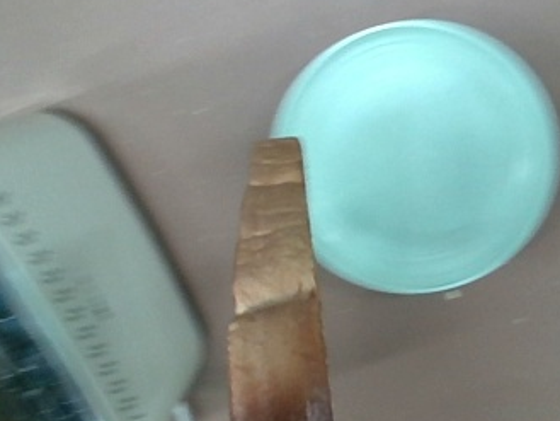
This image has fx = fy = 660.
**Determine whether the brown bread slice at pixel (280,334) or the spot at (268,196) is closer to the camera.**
That's the brown bread slice at pixel (280,334).

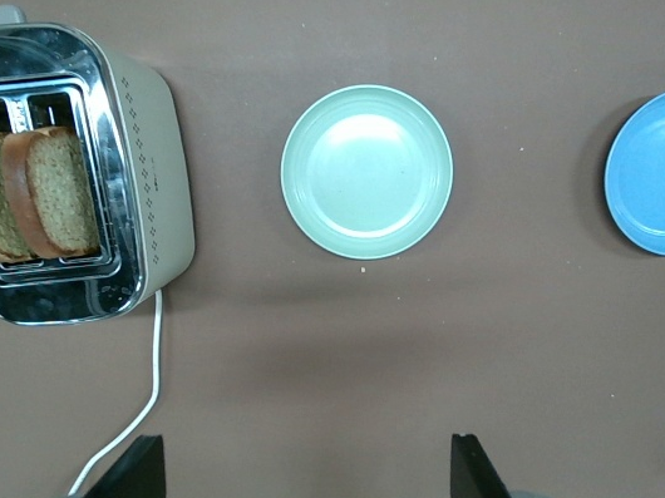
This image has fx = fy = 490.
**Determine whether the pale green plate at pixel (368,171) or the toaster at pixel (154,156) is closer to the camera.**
That's the toaster.

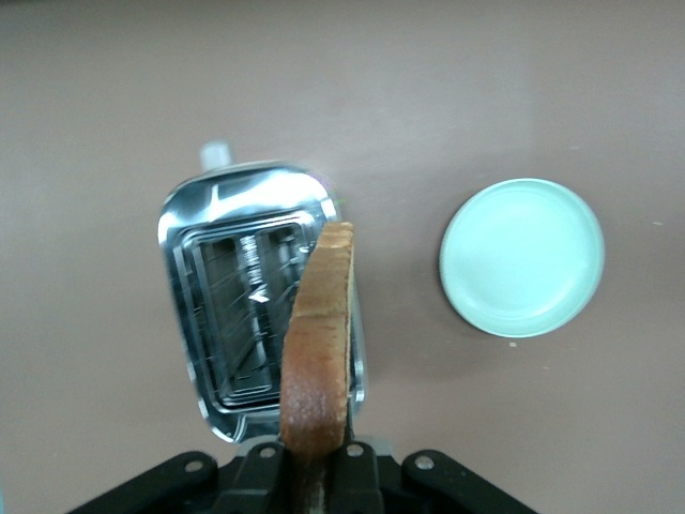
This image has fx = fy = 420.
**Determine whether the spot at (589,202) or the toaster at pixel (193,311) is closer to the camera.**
That's the toaster at pixel (193,311).

